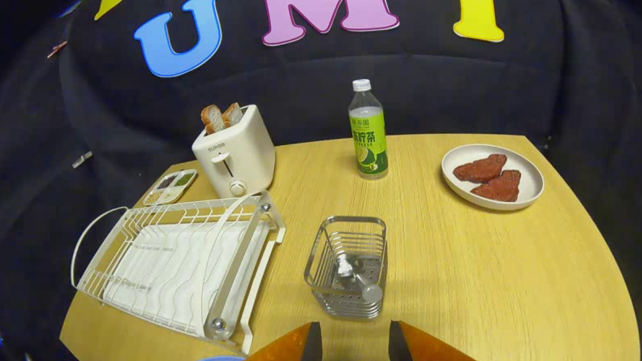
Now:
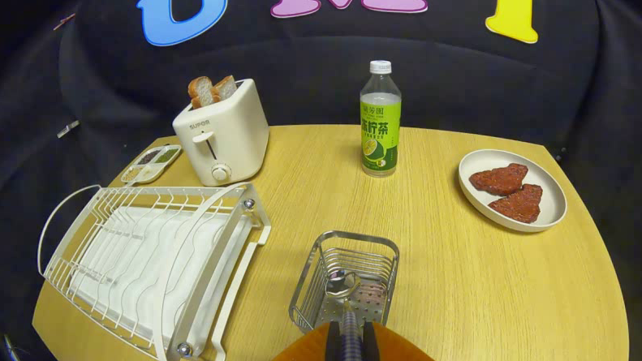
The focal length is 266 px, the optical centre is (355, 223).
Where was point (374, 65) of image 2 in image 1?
[356, 84]
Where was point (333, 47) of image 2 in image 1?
[321, 70]
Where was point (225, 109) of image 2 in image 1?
[236, 133]
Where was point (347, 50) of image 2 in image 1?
[334, 71]
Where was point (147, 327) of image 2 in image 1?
[181, 321]
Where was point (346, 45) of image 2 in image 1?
[333, 66]
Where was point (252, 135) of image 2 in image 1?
[262, 154]
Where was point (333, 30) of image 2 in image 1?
[320, 53]
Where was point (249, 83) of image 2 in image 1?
[253, 108]
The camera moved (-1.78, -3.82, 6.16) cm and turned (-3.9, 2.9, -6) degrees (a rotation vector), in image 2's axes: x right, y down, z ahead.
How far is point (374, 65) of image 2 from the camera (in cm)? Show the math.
In image 1: (356, 84)
Lens distortion: too large to triangulate
Depth: about 30.1 cm
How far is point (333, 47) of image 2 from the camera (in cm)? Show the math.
In image 1: (321, 70)
Lens distortion: too large to triangulate
Depth: about 48.0 cm
